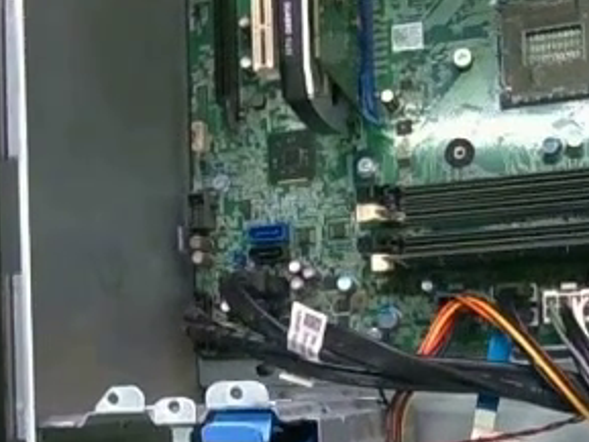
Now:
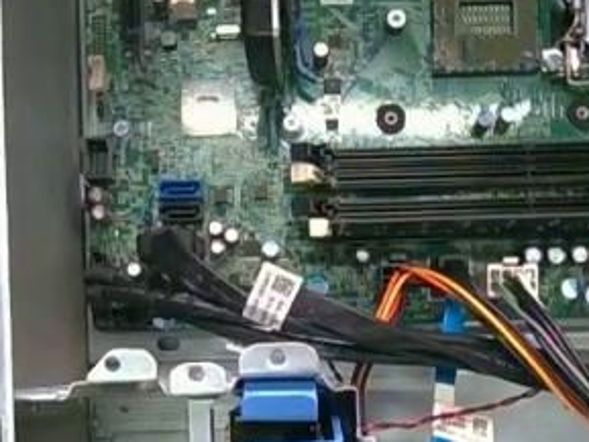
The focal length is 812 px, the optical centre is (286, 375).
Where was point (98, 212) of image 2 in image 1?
[197, 257]
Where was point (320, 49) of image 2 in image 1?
[387, 96]
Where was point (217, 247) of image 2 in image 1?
[295, 283]
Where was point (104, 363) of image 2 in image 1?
[108, 398]
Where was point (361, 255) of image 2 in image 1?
[426, 286]
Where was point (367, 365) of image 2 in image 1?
[407, 392]
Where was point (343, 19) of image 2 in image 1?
[414, 63]
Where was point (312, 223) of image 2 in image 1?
[374, 258]
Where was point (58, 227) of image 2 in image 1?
[160, 272]
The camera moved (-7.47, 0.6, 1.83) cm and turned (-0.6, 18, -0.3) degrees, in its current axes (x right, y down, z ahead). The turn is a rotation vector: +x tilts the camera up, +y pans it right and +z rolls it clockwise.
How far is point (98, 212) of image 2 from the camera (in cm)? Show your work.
Match in image 1: (197, 257)
Lens distortion: small
Without the rotation = (197, 257) rotated by (0.6, -18, 0.3) degrees = (-80, 236)
Shift in x = -80 − 98 = -178 px
Pixels from centre = -80 − 286 = -366 px
Depth = (focal length × move right − pixels from centre × move ahead) / shift = (812 × (-7.47) − (-366) × 1.83) / (-178) = (-6065.64 − (-669.78)) / (-178) = -5395.86 / (-178) = 30.3 cm
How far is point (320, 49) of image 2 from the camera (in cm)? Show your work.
Match in image 1: (387, 96)
Lens distortion: small
Without the rotation = (387, 96) rotated by (0.6, -18, 0.3) degrees = (131, 83)
Shift in x = 131 − 320 = -189 px
Pixels from centre = 131 − 286 = -155 px
Depth = (focal length × move right − pixels from centre × move ahead) / shift = (812 × (-7.47) − (-155) × 1.83) / (-189) = (-6065.64 − (-283.65)) / (-189) = -5781.99 / (-189) = 30.6 cm
